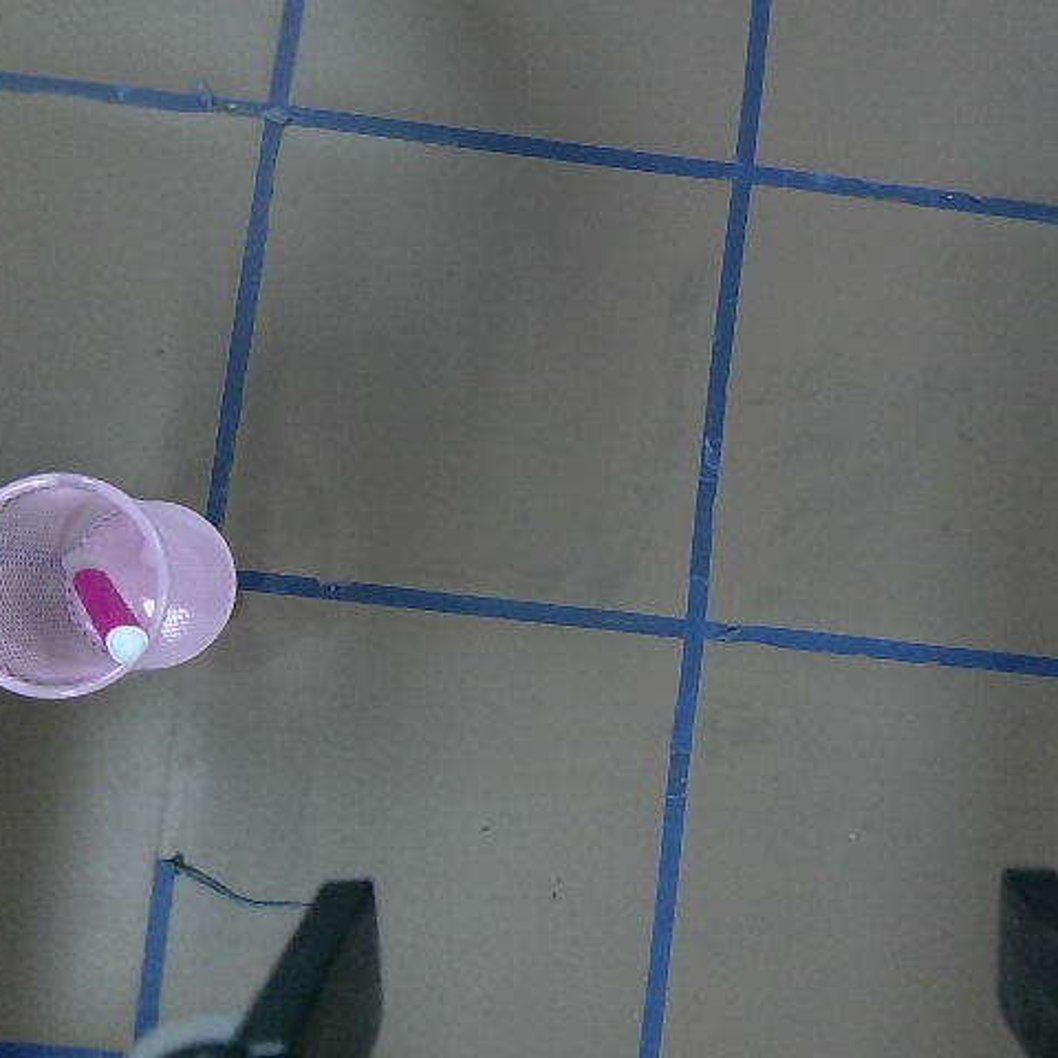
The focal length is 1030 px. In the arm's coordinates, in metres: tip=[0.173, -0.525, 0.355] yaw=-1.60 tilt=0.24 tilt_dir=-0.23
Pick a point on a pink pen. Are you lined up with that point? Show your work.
Pink pen: at (124, 638)
Where the gripper would land: (601, 729)
Gap right in the picture: about -0.189 m
Gap up in the picture: about 0.048 m
Picture right, in the arm's axes = (cos(yaw), sin(yaw)) = (cos(-1.60), sin(-1.60)) = (-0.029, -1.000)
Picture up, in the arm's axes = (-sin(yaw), cos(yaw)) = (1.000, -0.029)
Move = gap right * picture right + gap up * picture up = -0.189 * (-0.029, -1.000) + 0.048 * (1.000, -0.029) = (0.053, 0.188) m
Target = tip + move = (0.173, -0.525) + (0.053, 0.188) = (0.226, -0.337) m
Distance to move = sqrt(0.053^2 + 0.188^2) = 0.195 m
Lined up (within 0.02 m)? 0.195 >= 0.02, so no
